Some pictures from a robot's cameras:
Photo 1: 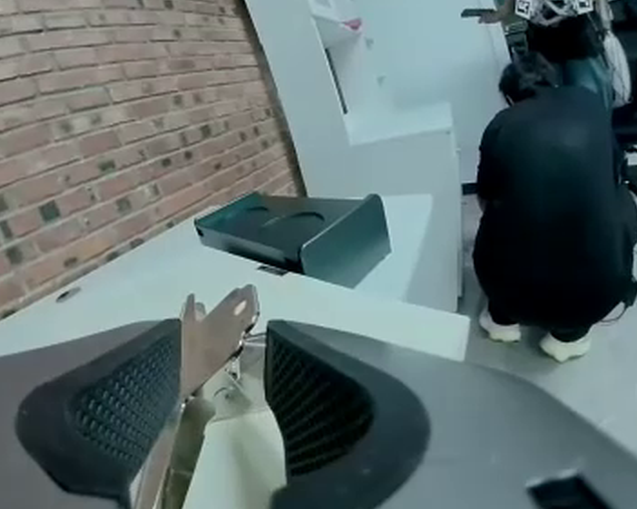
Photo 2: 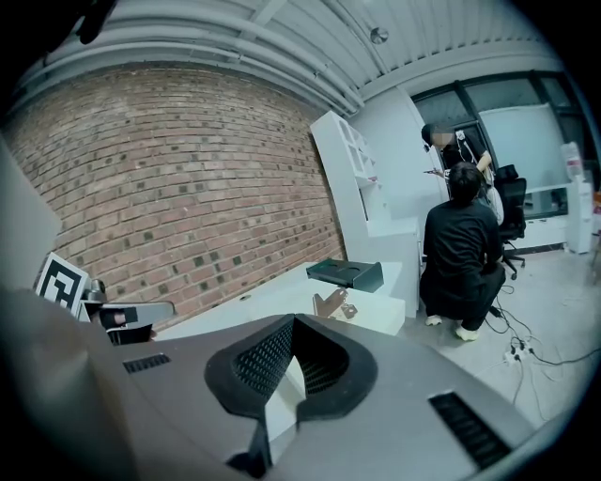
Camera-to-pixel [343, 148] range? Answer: 101.7cm
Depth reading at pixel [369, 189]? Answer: 152.6cm
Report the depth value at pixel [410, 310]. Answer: 97.8cm
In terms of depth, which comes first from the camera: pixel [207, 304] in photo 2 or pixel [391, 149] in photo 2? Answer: Pixel [207, 304] in photo 2
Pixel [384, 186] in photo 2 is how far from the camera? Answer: 183.6cm
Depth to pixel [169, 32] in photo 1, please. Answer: 58.5cm
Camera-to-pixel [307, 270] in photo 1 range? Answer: 25.8cm
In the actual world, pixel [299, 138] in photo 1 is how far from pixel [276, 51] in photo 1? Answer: 37.1cm
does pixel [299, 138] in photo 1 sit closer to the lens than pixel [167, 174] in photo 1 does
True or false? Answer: False
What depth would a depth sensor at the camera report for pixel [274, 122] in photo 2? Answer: 93.2cm
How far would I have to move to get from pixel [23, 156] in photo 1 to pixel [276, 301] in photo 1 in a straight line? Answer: 61.8cm
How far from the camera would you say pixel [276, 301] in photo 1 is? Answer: 22.5cm
